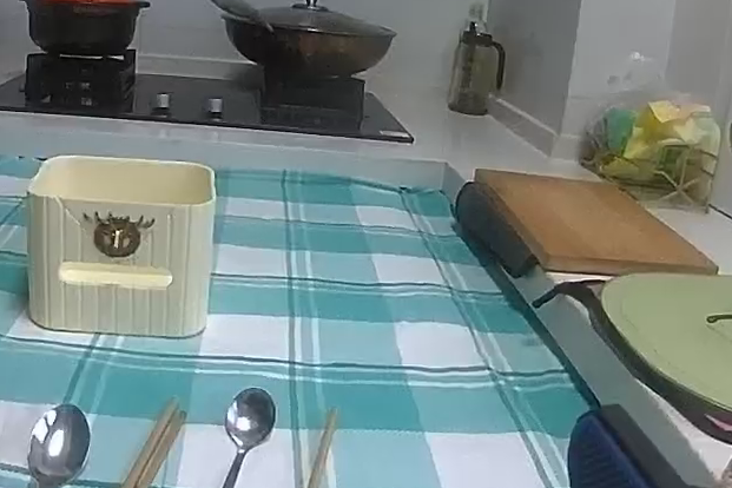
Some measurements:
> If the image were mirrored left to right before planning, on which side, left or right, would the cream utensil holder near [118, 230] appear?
Right.
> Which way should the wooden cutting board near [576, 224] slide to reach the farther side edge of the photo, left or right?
Left.
